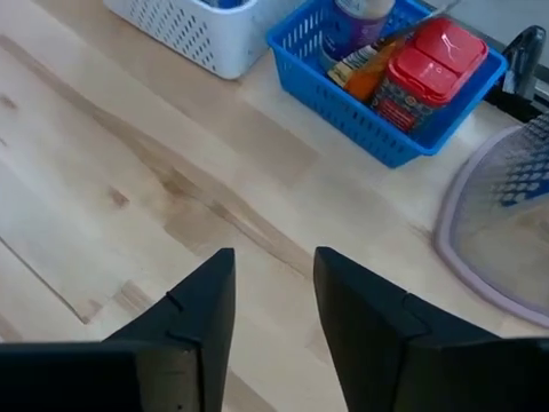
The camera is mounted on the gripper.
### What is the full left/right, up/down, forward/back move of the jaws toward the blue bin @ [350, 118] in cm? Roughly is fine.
right: 7; up: 2; forward: 20

